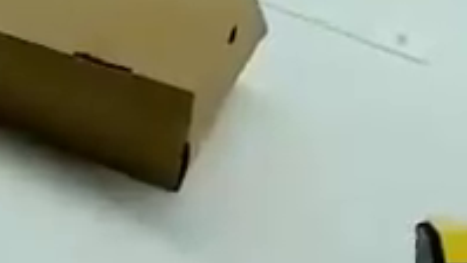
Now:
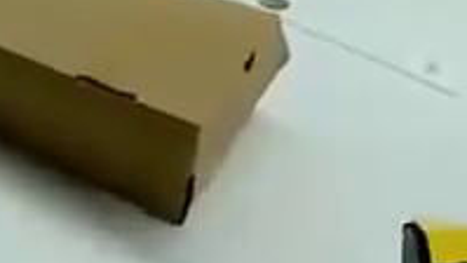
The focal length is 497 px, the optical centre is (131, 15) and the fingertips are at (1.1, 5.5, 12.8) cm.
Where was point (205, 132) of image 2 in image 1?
[198, 99]
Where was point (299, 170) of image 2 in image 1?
[282, 138]
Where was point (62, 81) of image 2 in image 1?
[58, 59]
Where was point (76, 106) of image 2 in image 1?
[70, 84]
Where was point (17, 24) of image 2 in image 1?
[9, 10]
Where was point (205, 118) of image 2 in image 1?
[197, 86]
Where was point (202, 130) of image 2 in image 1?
[196, 97]
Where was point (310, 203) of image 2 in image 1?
[296, 167]
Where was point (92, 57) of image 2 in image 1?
[85, 36]
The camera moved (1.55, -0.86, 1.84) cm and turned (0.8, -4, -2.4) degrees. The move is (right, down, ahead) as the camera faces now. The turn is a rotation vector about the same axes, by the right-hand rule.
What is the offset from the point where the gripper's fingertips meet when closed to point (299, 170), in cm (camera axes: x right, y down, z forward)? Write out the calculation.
In image 1: (282, 138)
Lens distortion: too large to triangulate
Depth by eye ≈ 34.8 cm
Right of the camera ≈ 12.7 cm
Down from the camera ≈ 11.8 cm
From the fingertips = (right, down, depth) - fingertips = (12.7, 11.8, 34.8) - (1.1, 5.5, 12.8) = (11.6, 6.3, 22.0) cm
Would the fingertips close on that exact spot? no
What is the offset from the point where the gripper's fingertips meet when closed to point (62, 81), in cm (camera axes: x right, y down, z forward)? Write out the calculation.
In image 1: (58, 59)
Lens distortion: small
With the camera's turn undone = (58, 59) rotated by (-0.8, 4, 2.4) degrees = (91, 63)
Parallax in x = 91 - 62 = 29 px
Pixels from centre = 91 - 131 = -40 px
Depth = (focal length · move right - pixels from centre · move ahead) / parallax = (497 · 1.55 - (-40) · 1.84) / 29 = (770.35 - (-73.6)) / 29 = 843.95 / 29 = 29.1 cm
Right of the camera = (x - centre x) · depth / focal length = (62 - 131) · 29.1 / 497 = -4.0 cm
Down from the camera = (y - centre y) · depth / focal length = (81 - 15) · 29.1 / 497 = 3.9 cm
From the fingertips = (right, down, depth) - fingertips = (-4.0, 3.9, 29.1) - (1.1, 5.5, 12.8) = (-5.1, -1.6, 16.3) cm
Would the fingertips close on that exact spot? no
